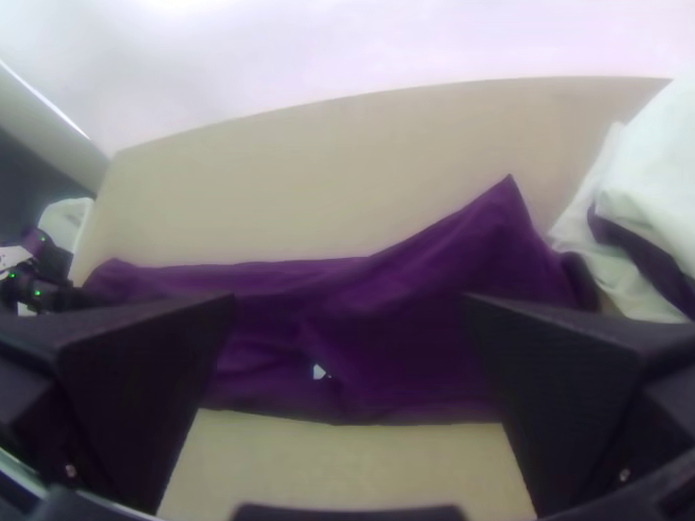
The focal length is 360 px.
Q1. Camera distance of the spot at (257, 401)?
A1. About 35.6 centimeters from the camera.

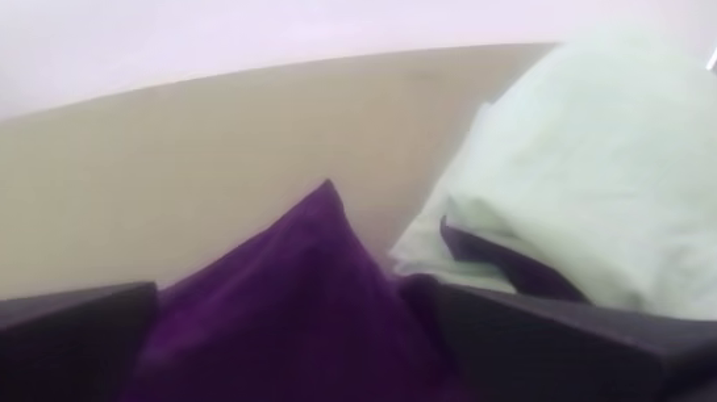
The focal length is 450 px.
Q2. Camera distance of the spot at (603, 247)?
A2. About 20.5 centimeters from the camera.

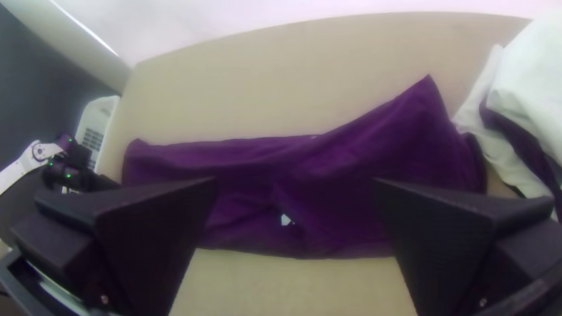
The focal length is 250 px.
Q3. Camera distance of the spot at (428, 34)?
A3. About 31.1 centimeters from the camera.

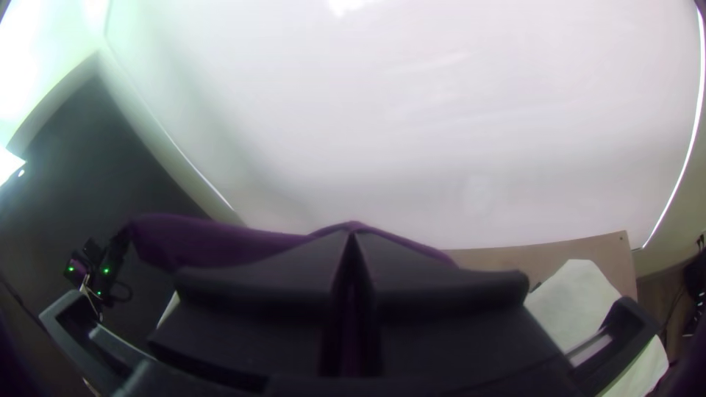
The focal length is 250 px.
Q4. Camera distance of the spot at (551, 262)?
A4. About 36.7 centimeters from the camera.

